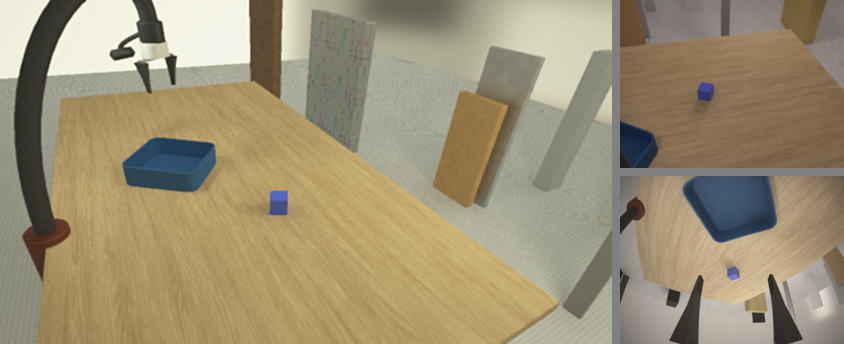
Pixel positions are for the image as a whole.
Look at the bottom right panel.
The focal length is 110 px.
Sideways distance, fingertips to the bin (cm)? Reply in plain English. Around 0.6 cm left.
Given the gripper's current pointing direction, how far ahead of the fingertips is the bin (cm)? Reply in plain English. 26.5 cm more.
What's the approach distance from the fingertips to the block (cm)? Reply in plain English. 23.6 cm along the approach axis.
